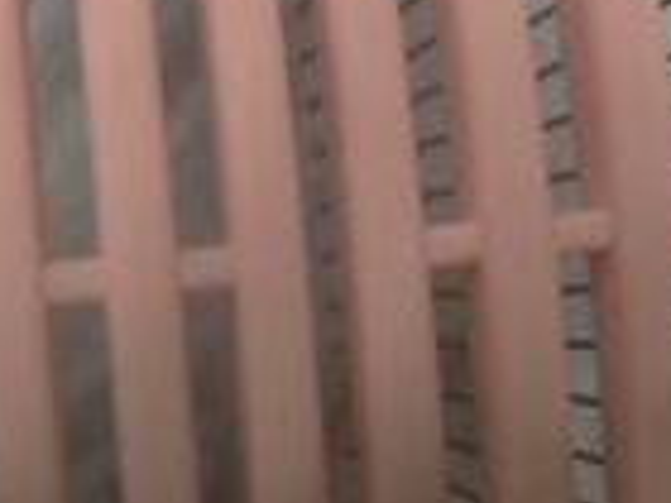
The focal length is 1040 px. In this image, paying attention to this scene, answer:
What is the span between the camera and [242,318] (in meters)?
0.070

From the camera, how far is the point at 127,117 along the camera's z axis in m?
0.071

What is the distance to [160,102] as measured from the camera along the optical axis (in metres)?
0.072

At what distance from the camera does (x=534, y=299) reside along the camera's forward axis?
7.2 centimetres

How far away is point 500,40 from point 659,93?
0.037 ft

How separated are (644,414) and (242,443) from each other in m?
0.027

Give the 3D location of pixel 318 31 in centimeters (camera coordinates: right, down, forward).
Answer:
(-0.1, -1.5, 7.3)

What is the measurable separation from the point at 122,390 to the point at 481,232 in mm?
26

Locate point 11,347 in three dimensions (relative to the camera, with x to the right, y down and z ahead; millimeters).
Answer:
(-22, 6, 68)

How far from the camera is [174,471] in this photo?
0.069 m

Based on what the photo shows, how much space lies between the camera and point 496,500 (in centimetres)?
7.3

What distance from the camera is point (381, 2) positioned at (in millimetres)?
73

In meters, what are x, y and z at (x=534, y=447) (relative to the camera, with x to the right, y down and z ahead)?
(0.013, 0.013, 0.072)

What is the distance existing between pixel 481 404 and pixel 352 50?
0.085ft

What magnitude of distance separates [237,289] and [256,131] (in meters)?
0.011

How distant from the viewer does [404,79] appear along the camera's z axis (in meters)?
0.072

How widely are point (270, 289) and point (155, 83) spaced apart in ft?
0.054

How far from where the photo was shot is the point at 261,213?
0.071m
